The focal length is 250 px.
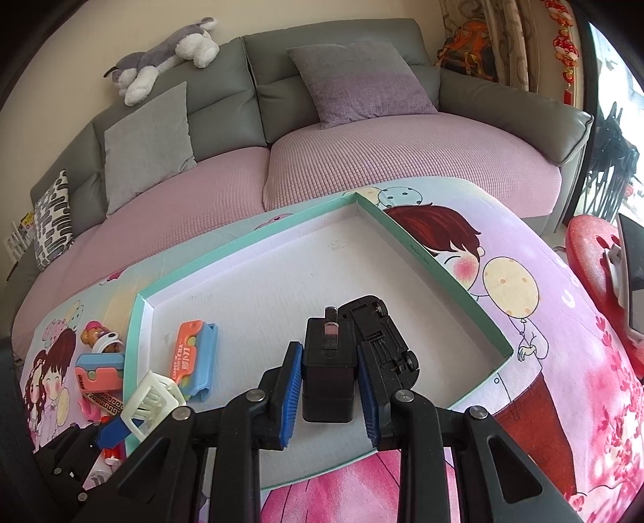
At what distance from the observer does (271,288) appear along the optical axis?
0.233m

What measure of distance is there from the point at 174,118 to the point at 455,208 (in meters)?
0.875

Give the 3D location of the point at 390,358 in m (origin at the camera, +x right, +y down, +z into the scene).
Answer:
(0.039, 0.045, 0.143)

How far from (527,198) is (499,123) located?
330 mm

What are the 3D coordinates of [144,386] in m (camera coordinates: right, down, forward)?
(-0.124, 0.070, 0.124)

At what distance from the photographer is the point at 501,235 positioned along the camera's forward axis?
0.215 meters

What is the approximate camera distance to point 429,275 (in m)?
0.195

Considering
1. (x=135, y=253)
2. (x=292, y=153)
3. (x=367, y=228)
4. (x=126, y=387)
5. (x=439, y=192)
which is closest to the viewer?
(x=126, y=387)

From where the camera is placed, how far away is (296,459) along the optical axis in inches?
5.20

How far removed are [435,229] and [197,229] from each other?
1.227 ft

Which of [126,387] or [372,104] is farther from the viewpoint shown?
[372,104]

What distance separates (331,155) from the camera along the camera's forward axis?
1.449 feet

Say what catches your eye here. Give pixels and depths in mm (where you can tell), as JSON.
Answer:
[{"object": "black plug adapter", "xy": [328, 378], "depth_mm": 110}, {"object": "red stool", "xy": [592, 250]}, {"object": "tray", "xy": [432, 264], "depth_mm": 187}, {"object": "black toy car", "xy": [382, 334], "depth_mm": 152}]

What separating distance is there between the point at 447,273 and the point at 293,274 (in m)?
0.141

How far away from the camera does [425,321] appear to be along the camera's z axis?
0.587 feet

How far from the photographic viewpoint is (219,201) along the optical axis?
0.429 metres

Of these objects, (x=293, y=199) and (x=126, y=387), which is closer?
(x=126, y=387)

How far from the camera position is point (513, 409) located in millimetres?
117
